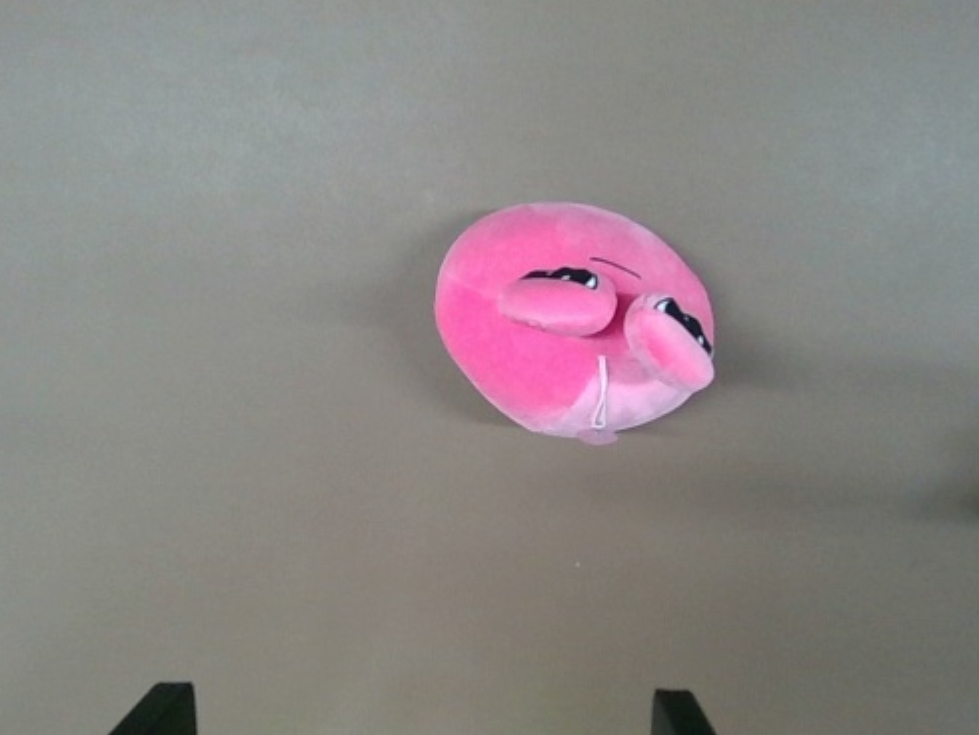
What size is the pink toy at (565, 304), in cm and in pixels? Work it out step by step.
True size ≈ 16.2 cm
Opposite edges: (500, 212), (648, 420)
Apparent size = √((648 - 500)² + (420 - 212)²) = 255 px
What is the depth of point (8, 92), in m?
0.561
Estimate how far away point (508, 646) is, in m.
0.658
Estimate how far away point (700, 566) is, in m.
0.627
